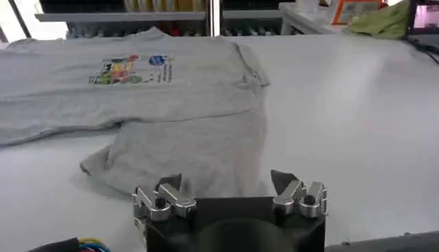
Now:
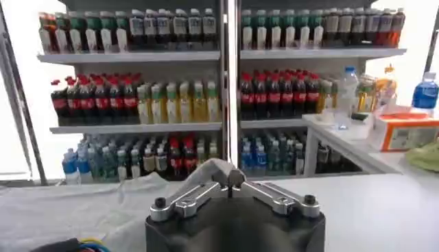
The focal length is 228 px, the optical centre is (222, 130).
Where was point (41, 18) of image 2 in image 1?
out of view
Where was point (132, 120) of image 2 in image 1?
[117, 8]
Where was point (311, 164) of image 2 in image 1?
hidden
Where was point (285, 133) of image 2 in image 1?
[265, 27]
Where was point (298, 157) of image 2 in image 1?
hidden
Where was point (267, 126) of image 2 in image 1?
[247, 17]
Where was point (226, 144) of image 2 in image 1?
[209, 32]
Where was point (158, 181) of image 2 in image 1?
[156, 33]
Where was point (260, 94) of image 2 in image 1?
out of view
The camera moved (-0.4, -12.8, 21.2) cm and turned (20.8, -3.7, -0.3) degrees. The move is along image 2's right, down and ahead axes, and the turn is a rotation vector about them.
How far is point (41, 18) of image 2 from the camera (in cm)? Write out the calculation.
Match in image 1: out of view, so can't triangulate
Depth ≈ 106.7 cm
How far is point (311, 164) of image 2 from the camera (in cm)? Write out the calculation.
Match in image 1: hidden, so can't triangulate
Depth ≈ 108.0 cm
